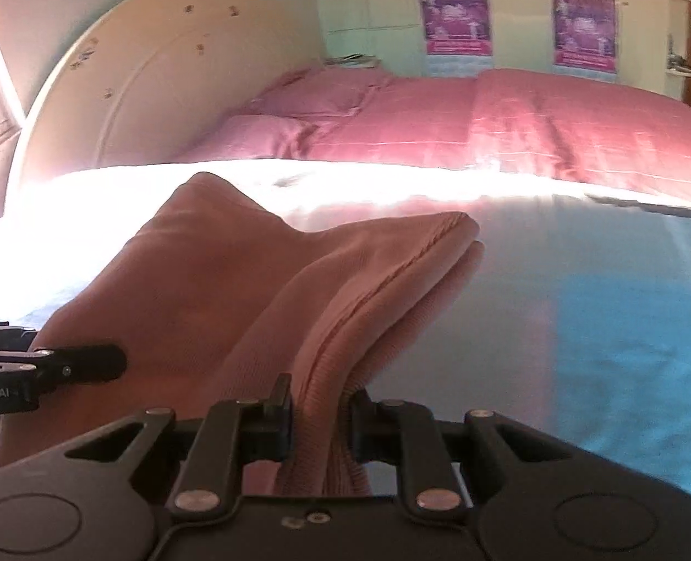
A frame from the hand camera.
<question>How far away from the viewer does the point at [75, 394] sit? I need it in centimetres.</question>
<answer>16.9 centimetres</answer>
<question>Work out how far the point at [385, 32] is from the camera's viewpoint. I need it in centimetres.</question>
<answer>199.2 centimetres</answer>
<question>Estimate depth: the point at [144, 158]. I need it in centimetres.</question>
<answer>108.0 centimetres</answer>
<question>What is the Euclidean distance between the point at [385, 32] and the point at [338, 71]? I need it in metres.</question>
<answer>0.542 metres</answer>
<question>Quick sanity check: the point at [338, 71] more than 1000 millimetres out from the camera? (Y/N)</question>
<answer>Y</answer>
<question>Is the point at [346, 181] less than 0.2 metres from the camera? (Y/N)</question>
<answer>N</answer>
